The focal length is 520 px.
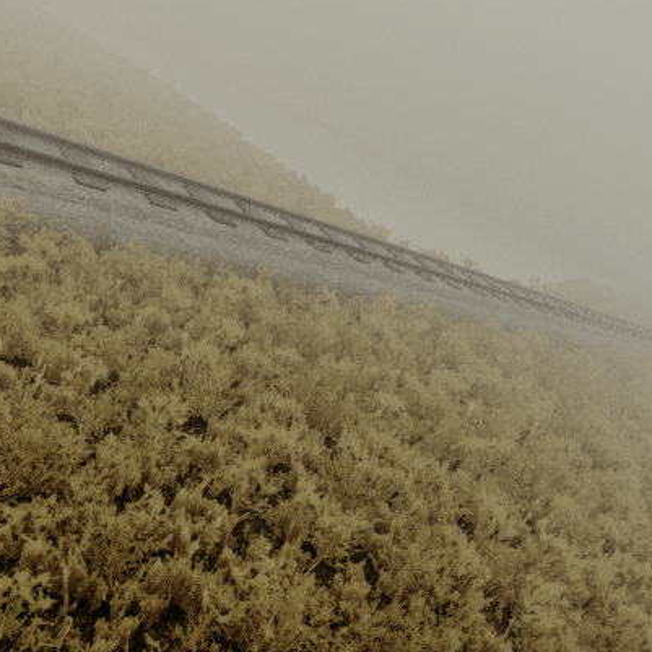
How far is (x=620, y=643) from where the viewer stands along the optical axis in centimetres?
446

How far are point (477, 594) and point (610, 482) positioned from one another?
5.16m

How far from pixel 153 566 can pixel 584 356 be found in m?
13.6

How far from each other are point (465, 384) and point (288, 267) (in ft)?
14.1

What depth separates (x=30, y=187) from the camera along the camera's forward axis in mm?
8862

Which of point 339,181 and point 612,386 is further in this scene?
point 339,181

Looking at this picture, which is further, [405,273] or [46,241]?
[405,273]

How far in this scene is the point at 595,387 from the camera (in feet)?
40.9

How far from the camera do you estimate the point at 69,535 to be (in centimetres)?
383

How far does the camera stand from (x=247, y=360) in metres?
6.96

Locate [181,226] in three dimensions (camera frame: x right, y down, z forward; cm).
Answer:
(-261, -178, 1021)

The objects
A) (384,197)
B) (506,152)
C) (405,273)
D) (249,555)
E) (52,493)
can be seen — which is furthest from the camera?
(506,152)

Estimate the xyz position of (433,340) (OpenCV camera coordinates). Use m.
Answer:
(2.45, 0.35, 11.54)

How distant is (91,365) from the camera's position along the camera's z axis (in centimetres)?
554

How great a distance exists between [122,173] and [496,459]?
30.3 ft

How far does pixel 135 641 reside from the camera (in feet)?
11.6

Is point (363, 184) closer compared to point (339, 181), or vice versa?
point (339, 181)

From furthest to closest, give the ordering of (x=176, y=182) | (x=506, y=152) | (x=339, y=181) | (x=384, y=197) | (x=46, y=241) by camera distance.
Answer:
(x=506, y=152) > (x=384, y=197) > (x=339, y=181) > (x=176, y=182) > (x=46, y=241)

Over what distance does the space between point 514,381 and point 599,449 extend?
225 cm

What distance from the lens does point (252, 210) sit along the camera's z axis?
13.0 metres
